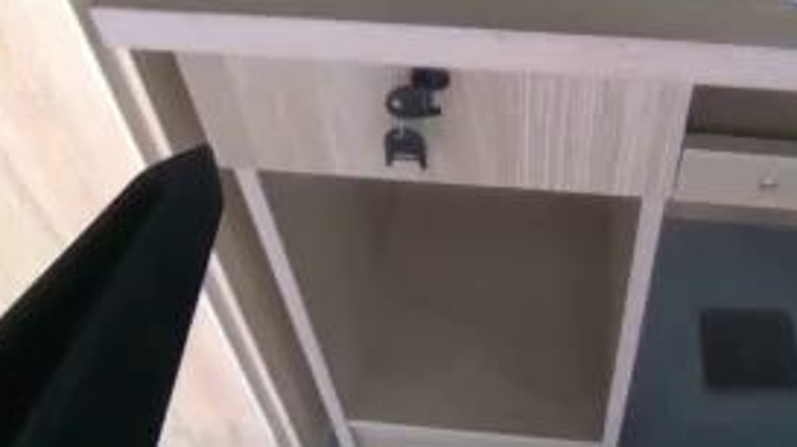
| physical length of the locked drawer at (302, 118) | 29 centimeters |
